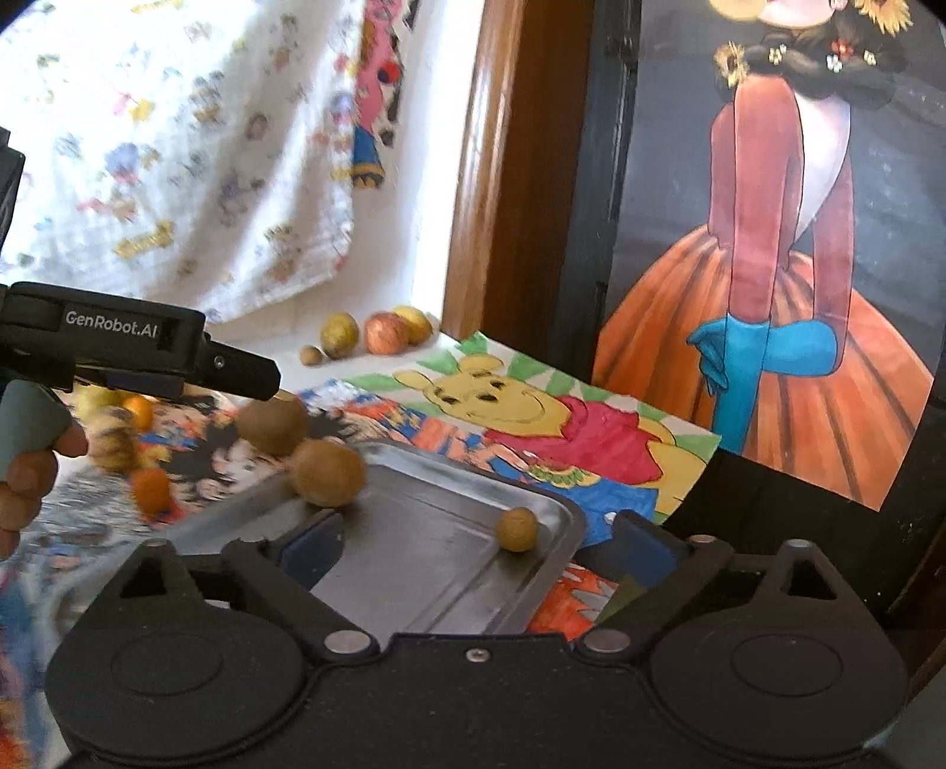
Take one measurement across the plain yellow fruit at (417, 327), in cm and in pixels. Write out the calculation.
Physical span ≈ 6.1 cm
Endpoints: (406, 306), (425, 341)
Apparent span = √((425 − 406)² + (341 − 306)²) = 40 px
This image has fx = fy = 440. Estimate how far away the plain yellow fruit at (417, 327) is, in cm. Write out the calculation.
Depth = focal length × physical span / apparent span = 440 × 6.1 / 40 = 67.1 cm
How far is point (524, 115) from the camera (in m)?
0.560
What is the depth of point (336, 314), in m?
0.570
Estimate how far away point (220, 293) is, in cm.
44.3
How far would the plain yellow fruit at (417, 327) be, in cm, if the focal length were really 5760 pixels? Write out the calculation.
Depth = focal length × physical span / apparent span = 5760 × 6.1 / 40 = 878.4 cm
